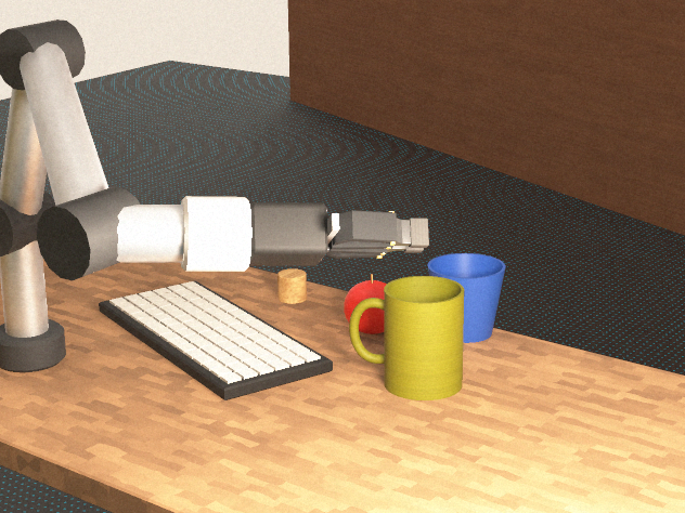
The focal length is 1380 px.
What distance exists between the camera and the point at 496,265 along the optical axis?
1533mm

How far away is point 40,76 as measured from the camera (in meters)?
1.254

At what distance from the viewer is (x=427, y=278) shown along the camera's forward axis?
4.635 feet

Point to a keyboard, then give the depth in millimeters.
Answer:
[215,340], 1483 millimeters

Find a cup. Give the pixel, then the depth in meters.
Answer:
(475, 289), 1.483 meters

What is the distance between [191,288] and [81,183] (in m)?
0.551

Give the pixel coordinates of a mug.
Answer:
(417,337)

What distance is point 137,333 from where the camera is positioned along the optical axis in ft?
5.012

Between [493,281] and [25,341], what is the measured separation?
0.503 m

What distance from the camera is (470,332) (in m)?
1.508

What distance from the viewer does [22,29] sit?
1.305 metres

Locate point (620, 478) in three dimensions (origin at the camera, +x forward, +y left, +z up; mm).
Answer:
(1218, -244, -195)

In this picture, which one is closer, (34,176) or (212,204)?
(212,204)

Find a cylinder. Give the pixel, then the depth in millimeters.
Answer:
[292,286], 1624 millimeters

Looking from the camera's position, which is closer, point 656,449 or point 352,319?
point 656,449

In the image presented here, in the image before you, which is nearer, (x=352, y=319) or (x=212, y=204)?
(x=212, y=204)

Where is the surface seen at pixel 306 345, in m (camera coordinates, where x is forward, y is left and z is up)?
(1.474, 0.039, -0.096)

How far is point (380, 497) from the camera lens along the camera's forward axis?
3.899ft

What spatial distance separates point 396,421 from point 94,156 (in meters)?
0.399

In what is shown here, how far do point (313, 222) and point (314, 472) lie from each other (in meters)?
0.265

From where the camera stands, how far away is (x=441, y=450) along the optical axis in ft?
4.169
